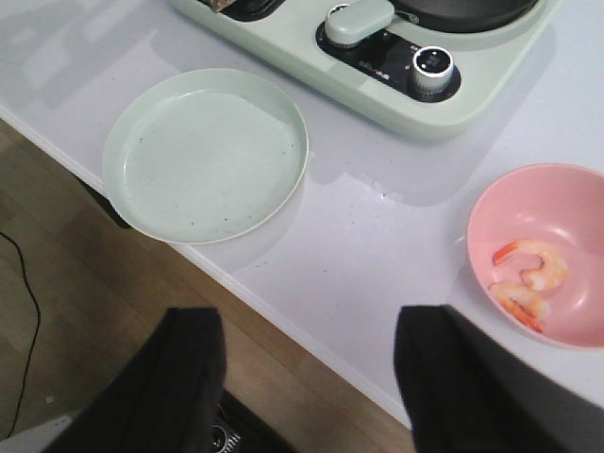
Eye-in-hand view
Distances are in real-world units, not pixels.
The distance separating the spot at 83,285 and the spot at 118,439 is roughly 129 centimetres.
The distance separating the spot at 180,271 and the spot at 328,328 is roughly 93 centimetres.
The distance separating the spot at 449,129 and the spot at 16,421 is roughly 120 centimetres.
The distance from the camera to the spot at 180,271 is 123 centimetres.
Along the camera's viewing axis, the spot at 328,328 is 36 centimetres out.
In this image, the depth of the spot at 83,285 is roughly 123 centimetres.
